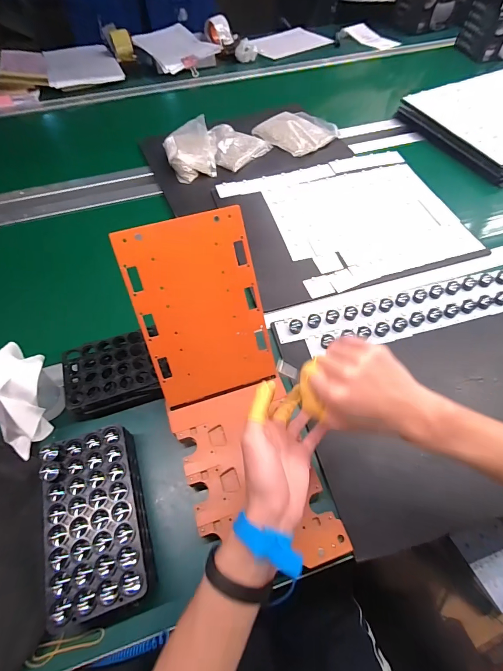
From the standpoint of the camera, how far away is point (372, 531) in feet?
1.30

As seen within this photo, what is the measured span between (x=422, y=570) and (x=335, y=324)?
702 millimetres

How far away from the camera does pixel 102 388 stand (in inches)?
18.37

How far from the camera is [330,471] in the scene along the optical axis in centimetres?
43.8

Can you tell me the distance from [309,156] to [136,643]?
3.115 feet

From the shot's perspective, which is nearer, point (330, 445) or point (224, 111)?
point (330, 445)

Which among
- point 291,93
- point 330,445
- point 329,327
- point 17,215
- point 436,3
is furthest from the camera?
point 291,93

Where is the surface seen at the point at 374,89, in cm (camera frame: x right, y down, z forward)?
(54.3, -108.0, 149.0)

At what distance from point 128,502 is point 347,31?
5.547 ft

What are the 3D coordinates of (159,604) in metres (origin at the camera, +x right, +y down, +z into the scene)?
(-0.108, 0.315, 0.372)

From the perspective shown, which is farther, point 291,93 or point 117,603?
point 291,93

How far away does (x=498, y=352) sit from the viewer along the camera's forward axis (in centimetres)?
52.9

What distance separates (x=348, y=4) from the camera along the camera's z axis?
138.5 centimetres

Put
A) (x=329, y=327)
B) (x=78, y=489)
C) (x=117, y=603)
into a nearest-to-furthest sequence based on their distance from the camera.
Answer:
(x=117, y=603)
(x=78, y=489)
(x=329, y=327)

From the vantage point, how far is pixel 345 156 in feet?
2.72

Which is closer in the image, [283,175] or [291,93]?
[283,175]

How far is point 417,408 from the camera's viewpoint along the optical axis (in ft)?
1.00

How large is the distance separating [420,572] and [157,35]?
185.9 cm

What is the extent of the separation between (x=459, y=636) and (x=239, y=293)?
3.028 feet

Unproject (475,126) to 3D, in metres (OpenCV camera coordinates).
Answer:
(0.561, -0.520, 0.844)

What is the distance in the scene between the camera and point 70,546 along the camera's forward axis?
35.0 cm

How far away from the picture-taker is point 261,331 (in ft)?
1.49

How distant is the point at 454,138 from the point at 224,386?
837 mm
